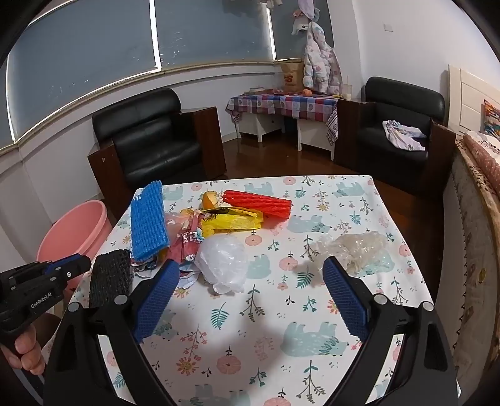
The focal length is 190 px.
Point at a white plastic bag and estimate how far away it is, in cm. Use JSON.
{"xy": [221, 258], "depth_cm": 18.3}
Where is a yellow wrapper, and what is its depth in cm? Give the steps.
Position in the image: (222, 219)
Endpoints: (229, 207), (233, 230)
Size in pixels = sqrt((233 - 229)**2 + (230 - 207)**2) = 23 px
Physical size ~ 3.3 cm
Distance = focal length * physical size / size in pixels = 190 * 3.3 / 23 = 27.3 cm
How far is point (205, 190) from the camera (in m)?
0.366
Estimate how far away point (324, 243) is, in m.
0.240
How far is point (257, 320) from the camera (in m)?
0.168
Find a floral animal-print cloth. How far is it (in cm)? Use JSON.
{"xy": [277, 343], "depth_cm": 14.6}
